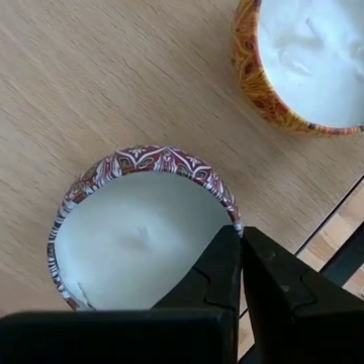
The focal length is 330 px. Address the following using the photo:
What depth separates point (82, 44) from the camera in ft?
0.397

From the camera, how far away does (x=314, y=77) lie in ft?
0.328

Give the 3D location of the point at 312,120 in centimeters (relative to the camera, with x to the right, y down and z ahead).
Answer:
(4.0, -1.9, 9.7)

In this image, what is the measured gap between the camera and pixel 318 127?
0.309 ft

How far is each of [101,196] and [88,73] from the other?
49 mm

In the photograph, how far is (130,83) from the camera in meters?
0.124

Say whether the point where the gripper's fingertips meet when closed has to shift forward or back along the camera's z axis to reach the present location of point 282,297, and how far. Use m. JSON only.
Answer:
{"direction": "back", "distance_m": 0.047}

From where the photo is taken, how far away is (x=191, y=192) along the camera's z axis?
102 millimetres

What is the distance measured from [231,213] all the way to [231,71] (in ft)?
0.190

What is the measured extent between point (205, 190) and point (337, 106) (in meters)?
0.049

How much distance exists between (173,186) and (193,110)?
38 mm

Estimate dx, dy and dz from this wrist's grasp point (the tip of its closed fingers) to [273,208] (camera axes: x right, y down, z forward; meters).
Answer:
(0.018, -0.007, 0.028)

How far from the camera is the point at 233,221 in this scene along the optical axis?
0.100 m

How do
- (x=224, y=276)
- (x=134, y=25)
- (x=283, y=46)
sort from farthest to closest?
1. (x=134, y=25)
2. (x=283, y=46)
3. (x=224, y=276)

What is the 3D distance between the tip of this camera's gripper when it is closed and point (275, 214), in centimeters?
3.4

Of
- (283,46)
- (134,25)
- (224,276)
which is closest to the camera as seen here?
(224,276)

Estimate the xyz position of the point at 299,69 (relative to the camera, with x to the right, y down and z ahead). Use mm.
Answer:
(37, -35, 99)

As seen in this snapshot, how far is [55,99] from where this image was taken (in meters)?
0.125

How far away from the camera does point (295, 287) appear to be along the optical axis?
0.063 m

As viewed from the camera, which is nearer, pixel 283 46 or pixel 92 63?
pixel 283 46

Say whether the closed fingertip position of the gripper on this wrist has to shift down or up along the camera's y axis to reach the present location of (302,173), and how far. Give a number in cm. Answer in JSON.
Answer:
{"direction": "up", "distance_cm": 2.2}

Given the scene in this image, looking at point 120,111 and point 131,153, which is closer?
point 131,153

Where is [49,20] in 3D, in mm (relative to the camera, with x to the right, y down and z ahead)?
(-46, -57, 119)

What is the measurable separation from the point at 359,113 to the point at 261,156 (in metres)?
0.042

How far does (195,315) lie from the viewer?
3.4cm

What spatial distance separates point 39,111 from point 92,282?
0.065m

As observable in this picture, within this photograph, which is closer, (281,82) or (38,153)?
(281,82)
